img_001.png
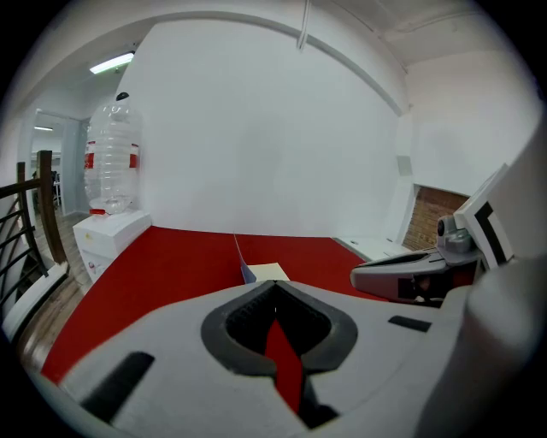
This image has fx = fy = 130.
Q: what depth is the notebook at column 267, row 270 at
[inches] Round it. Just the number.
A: 18
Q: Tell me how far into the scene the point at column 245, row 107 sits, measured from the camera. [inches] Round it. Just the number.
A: 21
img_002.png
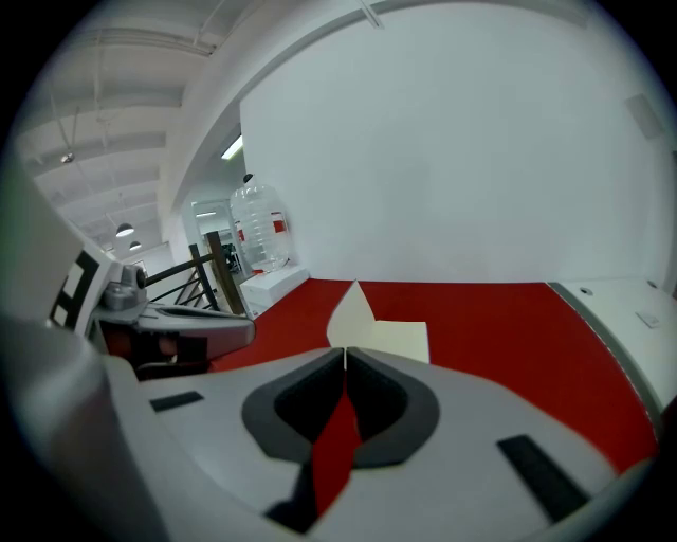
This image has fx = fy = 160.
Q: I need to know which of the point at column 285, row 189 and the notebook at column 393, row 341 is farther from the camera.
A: point at column 285, row 189
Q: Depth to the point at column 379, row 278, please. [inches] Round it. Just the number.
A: 29
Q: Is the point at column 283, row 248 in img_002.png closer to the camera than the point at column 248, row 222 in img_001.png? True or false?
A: False.
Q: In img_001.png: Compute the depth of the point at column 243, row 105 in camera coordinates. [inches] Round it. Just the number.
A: 21
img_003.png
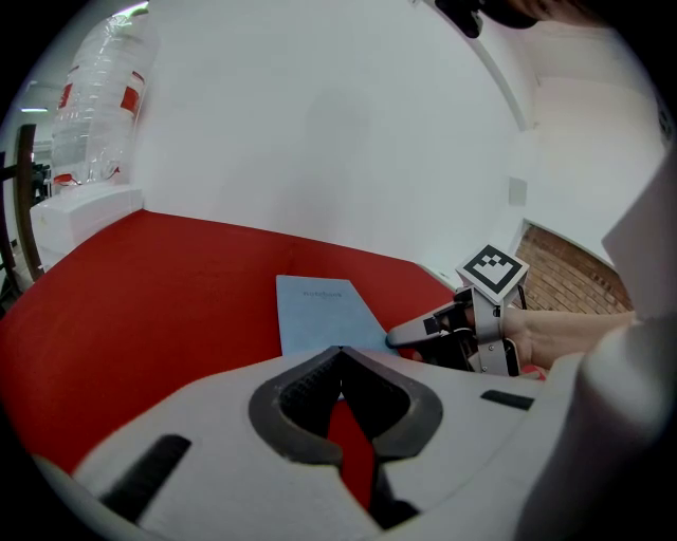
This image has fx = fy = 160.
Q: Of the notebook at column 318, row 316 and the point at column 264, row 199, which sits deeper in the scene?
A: point at column 264, row 199
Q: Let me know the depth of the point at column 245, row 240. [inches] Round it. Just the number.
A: 15
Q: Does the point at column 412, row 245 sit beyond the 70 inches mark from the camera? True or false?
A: False.
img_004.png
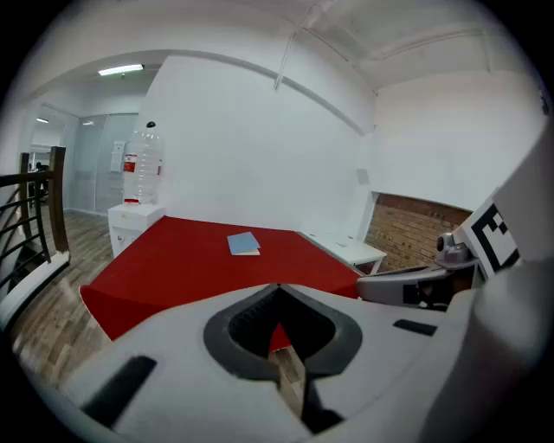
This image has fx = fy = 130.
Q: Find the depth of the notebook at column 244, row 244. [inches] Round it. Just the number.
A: 28
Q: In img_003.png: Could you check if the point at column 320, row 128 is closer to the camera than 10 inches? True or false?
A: False.
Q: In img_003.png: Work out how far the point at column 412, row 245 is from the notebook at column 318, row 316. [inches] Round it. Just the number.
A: 27
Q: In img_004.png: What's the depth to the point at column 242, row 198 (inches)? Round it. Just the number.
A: 41
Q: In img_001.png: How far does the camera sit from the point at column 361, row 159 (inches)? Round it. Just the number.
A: 33
